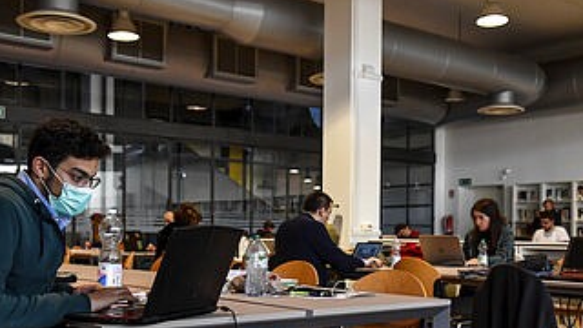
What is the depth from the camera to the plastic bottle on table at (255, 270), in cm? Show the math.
Edge pixels: (256, 236), (256, 296)
Real size across the line of sight ≈ 23.3 cm
Apparent size = 296 - 236 = 60 px
Focal length ≈ 730 px
Depth = focal length * real size / apparent size = 730 * 23.3 / 60 = 283.5 cm
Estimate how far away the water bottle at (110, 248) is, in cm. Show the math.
Edge pixels: (110, 209), (110, 287)
Real size across the line of sight ≈ 27.4 cm
Apparent size = 287 - 209 = 78 px
Depth = focal length * real size / apparent size = 730 * 27.4 / 78 = 256.4 cm
